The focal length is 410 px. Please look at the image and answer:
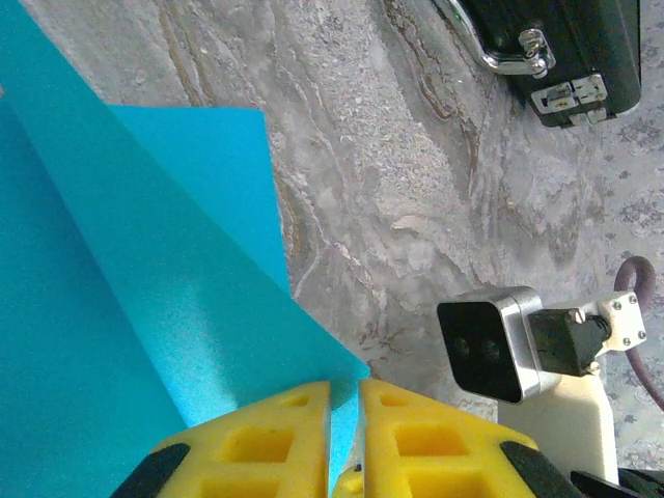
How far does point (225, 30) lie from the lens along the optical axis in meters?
0.122

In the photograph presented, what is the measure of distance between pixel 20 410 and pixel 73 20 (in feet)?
0.287

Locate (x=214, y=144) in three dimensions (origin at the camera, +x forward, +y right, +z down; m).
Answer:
(0.118, -0.036, -0.030)

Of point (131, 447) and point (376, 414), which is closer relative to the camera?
point (376, 414)

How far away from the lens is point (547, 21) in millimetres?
218

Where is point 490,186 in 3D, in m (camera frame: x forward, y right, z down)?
(0.263, 0.099, -0.041)

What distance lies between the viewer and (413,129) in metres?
0.197

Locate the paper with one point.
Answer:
[125, 270]

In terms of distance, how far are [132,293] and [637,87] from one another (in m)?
0.321

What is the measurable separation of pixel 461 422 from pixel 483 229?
20.2 centimetres

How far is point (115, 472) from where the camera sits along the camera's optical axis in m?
0.095

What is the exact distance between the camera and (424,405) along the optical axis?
75 millimetres

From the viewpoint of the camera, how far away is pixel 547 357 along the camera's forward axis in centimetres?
14.9

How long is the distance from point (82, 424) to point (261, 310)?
0.163 ft

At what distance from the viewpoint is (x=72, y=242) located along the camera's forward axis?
0.294 feet

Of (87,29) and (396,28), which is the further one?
(396,28)

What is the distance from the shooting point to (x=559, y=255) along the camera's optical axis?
0.376m

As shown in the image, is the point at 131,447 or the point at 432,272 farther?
the point at 432,272
